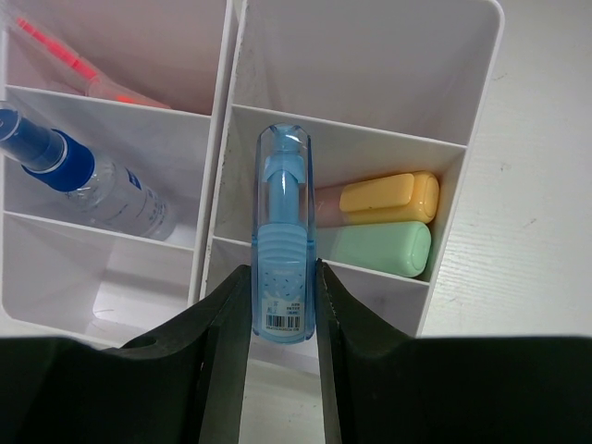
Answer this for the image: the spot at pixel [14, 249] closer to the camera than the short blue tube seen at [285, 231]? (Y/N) N
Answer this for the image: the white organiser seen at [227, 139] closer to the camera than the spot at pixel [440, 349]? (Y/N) N
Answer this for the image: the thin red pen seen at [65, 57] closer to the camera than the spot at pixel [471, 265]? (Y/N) Y
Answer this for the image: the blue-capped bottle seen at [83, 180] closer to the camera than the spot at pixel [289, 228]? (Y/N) N
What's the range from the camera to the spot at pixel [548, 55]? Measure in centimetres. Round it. Its depth is about 27 cm.
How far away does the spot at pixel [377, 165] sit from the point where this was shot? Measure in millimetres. 159 mm, roughly.
